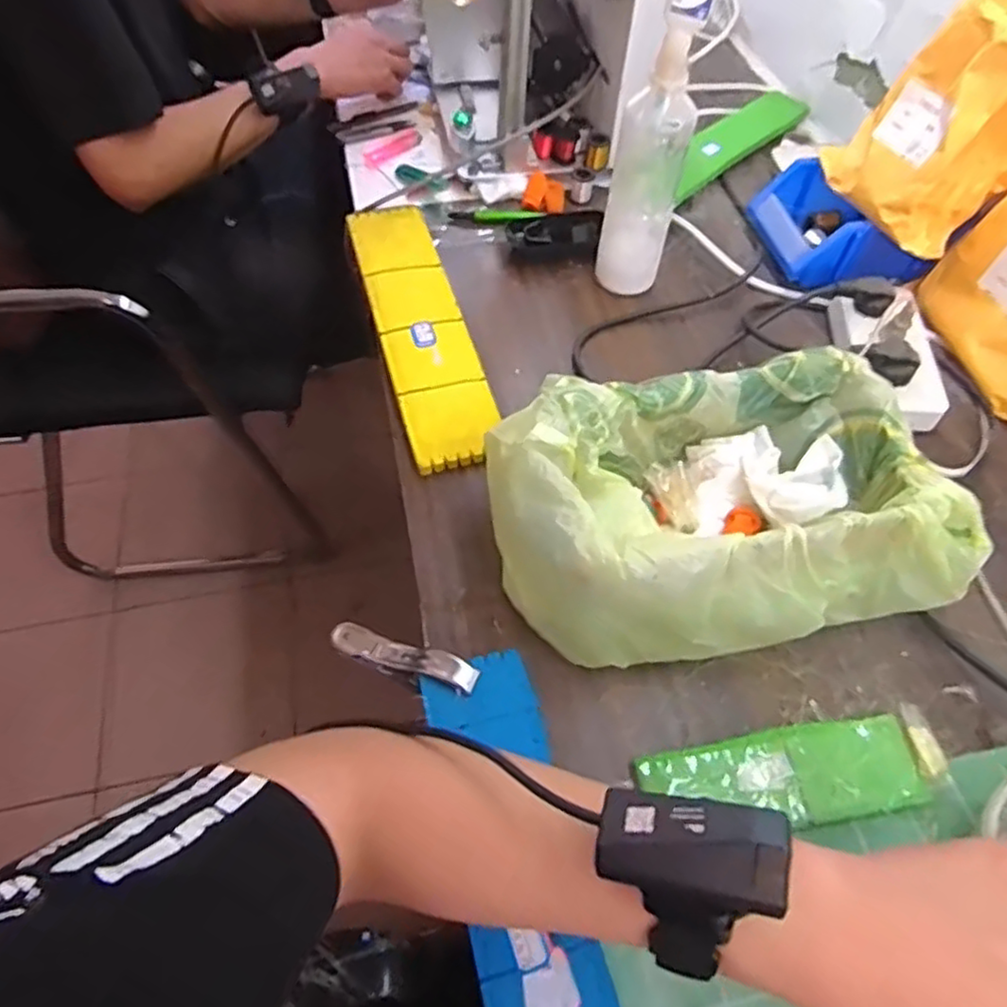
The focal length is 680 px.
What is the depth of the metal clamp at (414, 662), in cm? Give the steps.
Opposite edges: (330, 637), (477, 682)
Physical span ≈ 10.6 cm
Apparent span = sqrt((477 - 330)^2 + (682 - 637)^2) = 154 px
Distance from the camera = focal length * physical span / apparent span = 680 * 10.6 / 154 = 46.8 cm
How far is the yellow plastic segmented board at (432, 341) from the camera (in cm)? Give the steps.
Opposite edges: (386, 208), (464, 466)
Physical span ≈ 26.0 cm
Apparent span = sqrt((464 - 386)^2 + (466 - 208)^2) = 270 px
Distance from the camera = focal length * physical span / apparent span = 680 * 26.0 / 270 = 65.5 cm
